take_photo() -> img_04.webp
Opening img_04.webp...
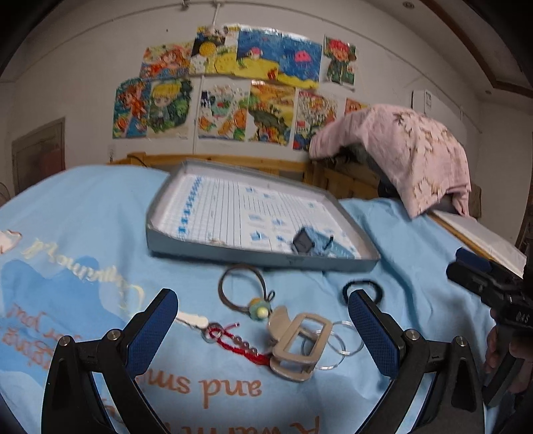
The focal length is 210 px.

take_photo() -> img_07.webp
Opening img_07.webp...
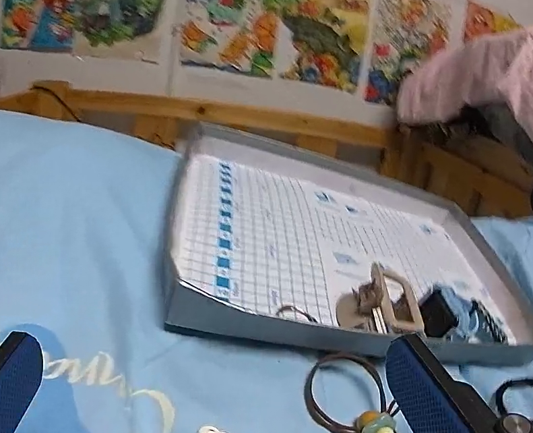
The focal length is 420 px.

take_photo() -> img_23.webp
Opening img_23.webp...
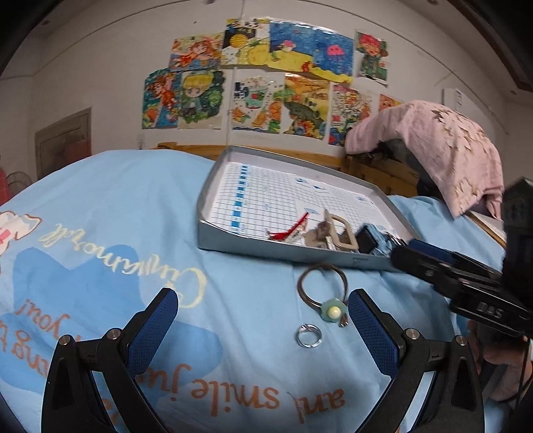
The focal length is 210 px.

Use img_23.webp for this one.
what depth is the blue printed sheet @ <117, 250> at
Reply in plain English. About 16.0 centimetres.
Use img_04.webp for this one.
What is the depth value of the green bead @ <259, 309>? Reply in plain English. Looks like 20.0 centimetres.
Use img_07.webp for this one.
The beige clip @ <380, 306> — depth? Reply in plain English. 28.0 centimetres, roughly.
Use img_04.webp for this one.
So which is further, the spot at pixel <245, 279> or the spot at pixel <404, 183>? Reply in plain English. The spot at pixel <404, 183> is farther.
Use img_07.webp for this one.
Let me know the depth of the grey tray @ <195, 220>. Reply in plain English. Close to 33.6 centimetres.
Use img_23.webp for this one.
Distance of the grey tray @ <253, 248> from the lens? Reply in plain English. 20.5 centimetres, roughly.
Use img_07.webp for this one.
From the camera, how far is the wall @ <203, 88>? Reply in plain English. 110.8 centimetres.
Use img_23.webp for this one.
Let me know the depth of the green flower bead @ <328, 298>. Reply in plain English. It's 19.3 centimetres away.
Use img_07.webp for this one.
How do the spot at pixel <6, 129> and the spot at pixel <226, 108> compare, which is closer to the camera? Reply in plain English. The spot at pixel <6, 129> is closer.
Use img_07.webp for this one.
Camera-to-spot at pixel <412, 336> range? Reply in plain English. Roughly 10.2 centimetres.
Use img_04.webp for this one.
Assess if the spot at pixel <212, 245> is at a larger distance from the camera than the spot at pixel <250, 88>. No.
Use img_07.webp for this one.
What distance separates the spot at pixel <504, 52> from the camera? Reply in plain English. Looks like 65.7 centimetres.
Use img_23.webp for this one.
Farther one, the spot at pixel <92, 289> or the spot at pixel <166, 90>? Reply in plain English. The spot at pixel <166, 90> is deeper.
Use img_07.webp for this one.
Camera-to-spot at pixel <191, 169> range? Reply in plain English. Looks like 39.9 centimetres.
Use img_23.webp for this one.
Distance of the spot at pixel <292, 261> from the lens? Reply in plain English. About 22.2 centimetres from the camera.
